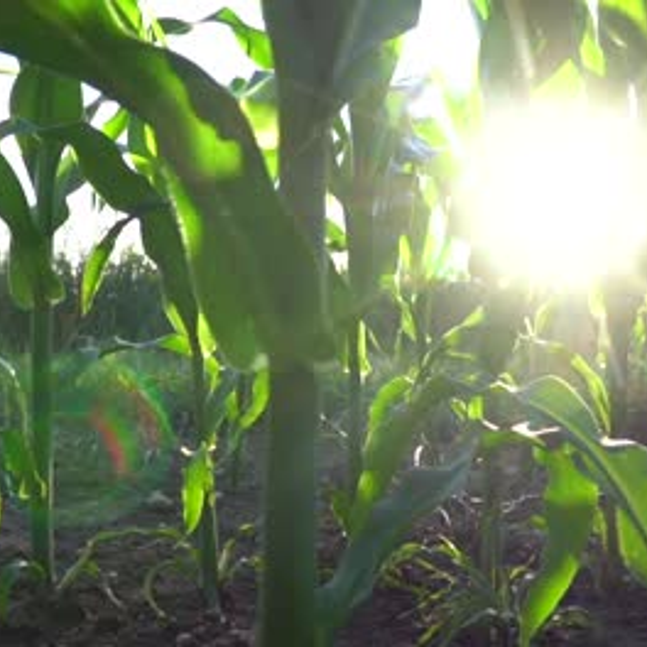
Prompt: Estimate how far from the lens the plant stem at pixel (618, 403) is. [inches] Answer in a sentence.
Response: In this image, the depth of the plant stem at pixel (618, 403) is roughly 103.9 inches.

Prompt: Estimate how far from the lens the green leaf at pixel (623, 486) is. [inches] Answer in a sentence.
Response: In this image, the depth of the green leaf at pixel (623, 486) is roughly 70.9 inches.

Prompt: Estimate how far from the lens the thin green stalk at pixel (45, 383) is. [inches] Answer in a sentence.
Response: In this image, the depth of the thin green stalk at pixel (45, 383) is roughly 100.3 inches.

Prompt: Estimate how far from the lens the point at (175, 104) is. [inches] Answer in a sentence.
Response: In this image, the depth of the point at (175, 104) is roughly 63.5 inches.

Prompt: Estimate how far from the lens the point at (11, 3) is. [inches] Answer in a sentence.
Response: In this image, the depth of the point at (11, 3) is roughly 62.0 inches.

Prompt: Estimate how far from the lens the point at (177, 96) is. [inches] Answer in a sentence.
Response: In this image, the depth of the point at (177, 96) is roughly 63.4 inches.

